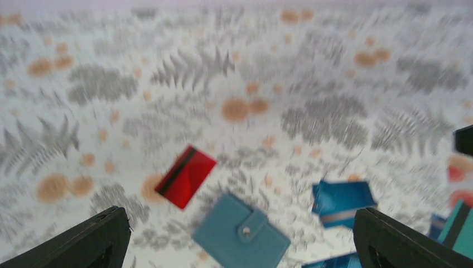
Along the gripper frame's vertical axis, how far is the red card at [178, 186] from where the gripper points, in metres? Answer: down: 0.143 m
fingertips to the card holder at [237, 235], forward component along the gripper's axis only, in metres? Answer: around 0.145 m
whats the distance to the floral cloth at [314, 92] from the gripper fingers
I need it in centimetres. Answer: around 37.3 cm
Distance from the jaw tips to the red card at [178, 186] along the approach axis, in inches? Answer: around 8.1 in
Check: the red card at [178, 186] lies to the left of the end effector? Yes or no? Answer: yes
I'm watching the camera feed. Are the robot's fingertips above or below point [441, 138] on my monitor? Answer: below
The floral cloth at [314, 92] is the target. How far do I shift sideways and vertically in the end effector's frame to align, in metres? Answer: right: 0.129 m and down: 0.043 m
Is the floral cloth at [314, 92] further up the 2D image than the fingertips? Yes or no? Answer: yes
